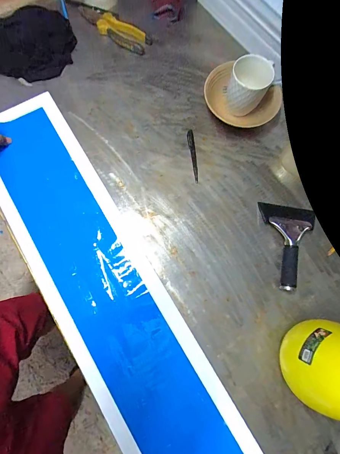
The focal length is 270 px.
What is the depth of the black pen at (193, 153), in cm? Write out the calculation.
Opposite edges: (189, 129), (197, 184)
True span across the line of sight ≈ 12.2 cm
Apparent span = √((197 - 189)² + (184 - 129)²) = 56 px
Distance from the camera = focal length × true span / apparent span = 270 × 12.2 / 56 = 58.8 cm
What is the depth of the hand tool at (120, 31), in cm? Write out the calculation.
Opposite edges: (80, 6), (150, 45)
True span across the line of sight ≈ 19.4 cm
Apparent span = √((150 - 80)² + (45 - 6)²) = 80 px
Distance from the camera = focal length × true span / apparent span = 270 × 19.4 / 80 = 65.5 cm
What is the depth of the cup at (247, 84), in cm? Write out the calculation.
Opposite edges: (247, 54), (247, 114)
True span across the line of sight ≈ 12.7 cm
Apparent span = 114 - 54 = 60 px
Distance from the camera = focal length × true span / apparent span = 270 × 12.7 / 60 = 57.1 cm
